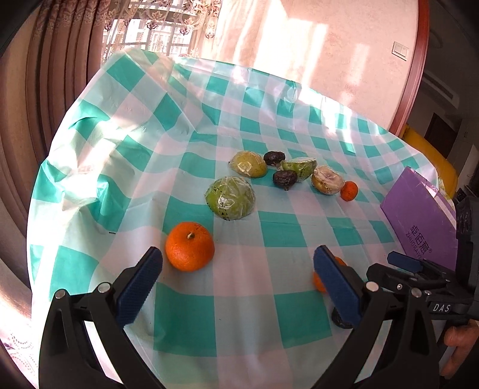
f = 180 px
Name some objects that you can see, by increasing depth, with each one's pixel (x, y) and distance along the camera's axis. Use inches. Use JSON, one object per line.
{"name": "dark purple fruit", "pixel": [336, 318], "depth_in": 5.3}
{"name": "plastic-wrapped green fruit", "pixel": [231, 198], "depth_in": 8.1}
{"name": "dark purple fruit", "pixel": [284, 179], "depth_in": 10.7}
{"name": "plastic-wrapped green fruit", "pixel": [304, 167], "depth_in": 11.1}
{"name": "plastic-wrapped green fruit", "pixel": [247, 163], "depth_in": 11.3}
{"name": "plastic-wrapped yellow fruit", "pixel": [327, 181], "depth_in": 11.3}
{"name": "dark purple fruit", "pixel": [271, 158], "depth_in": 12.5}

